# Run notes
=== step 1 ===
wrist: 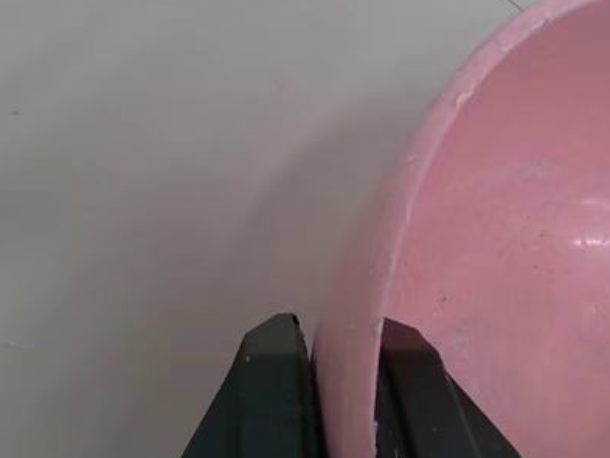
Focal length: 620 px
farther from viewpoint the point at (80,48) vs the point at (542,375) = the point at (80,48)
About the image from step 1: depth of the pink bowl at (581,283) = 13cm
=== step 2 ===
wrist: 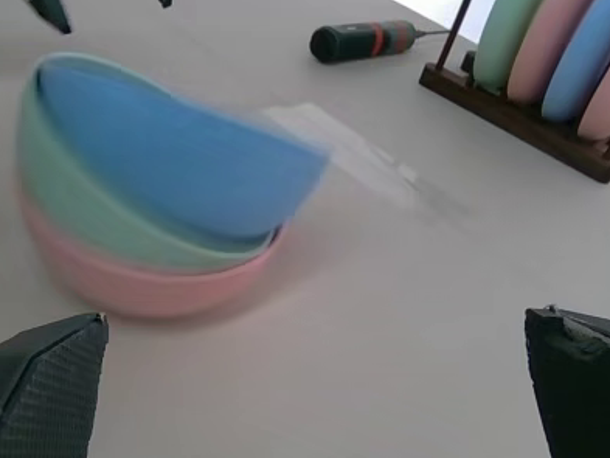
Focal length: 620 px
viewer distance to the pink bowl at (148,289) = 27cm
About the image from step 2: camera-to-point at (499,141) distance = 62cm
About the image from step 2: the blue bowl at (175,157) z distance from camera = 25cm
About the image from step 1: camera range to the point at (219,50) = 17cm
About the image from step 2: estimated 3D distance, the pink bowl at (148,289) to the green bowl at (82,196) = 5cm
